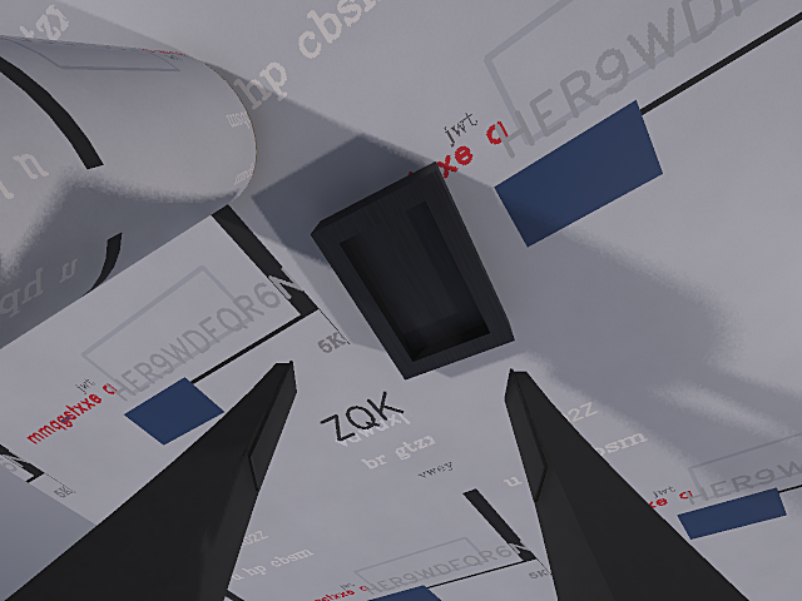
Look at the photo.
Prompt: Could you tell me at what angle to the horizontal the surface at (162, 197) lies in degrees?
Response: approx. 90°

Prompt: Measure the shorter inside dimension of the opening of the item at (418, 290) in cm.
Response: approx. 3.6 cm

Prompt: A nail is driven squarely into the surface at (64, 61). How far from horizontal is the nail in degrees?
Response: approx. 0°

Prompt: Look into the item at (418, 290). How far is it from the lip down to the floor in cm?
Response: approx. 0.8 cm

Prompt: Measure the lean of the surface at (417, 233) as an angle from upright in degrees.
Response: approx. 90°

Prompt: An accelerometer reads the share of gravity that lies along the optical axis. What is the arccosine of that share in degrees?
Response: approx. 30°

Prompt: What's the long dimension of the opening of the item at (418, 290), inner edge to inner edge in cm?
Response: approx. 6.1 cm

